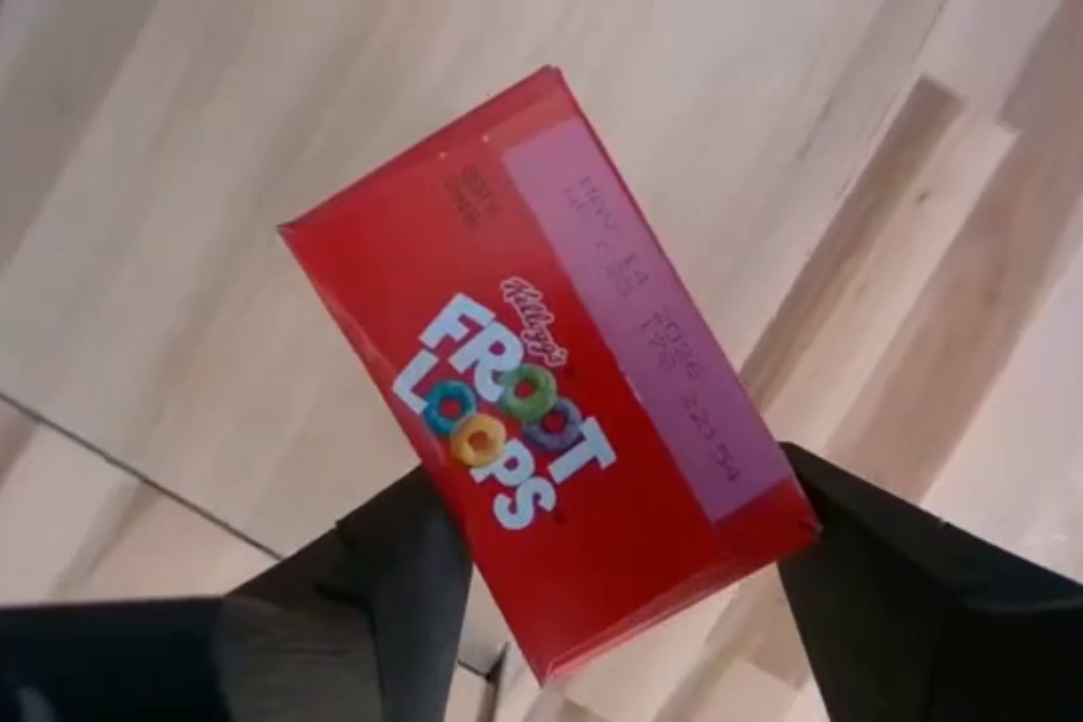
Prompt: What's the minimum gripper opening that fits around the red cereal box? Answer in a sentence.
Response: I'd put it at 3.9 centimetres.

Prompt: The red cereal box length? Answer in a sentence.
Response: It measures roughly 6.7 centimetres.

